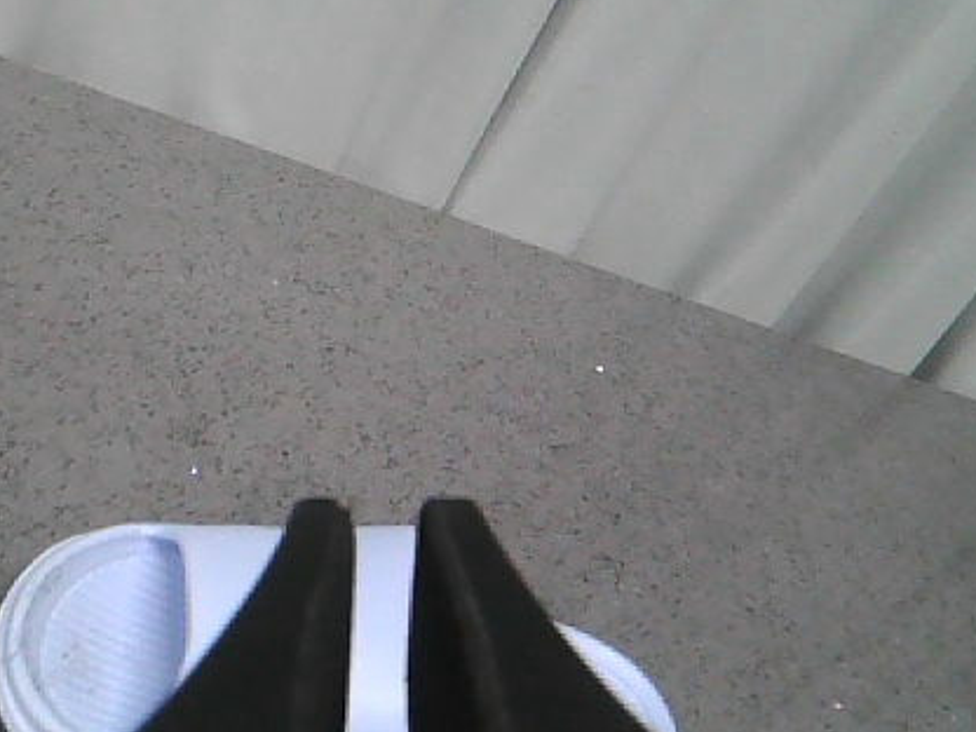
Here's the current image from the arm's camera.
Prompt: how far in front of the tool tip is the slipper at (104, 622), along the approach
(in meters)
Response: roughly 0.192 meters

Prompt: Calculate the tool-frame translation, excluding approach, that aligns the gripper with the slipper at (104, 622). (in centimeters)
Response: 8.3 centimeters to the left, 15.4 centimeters down

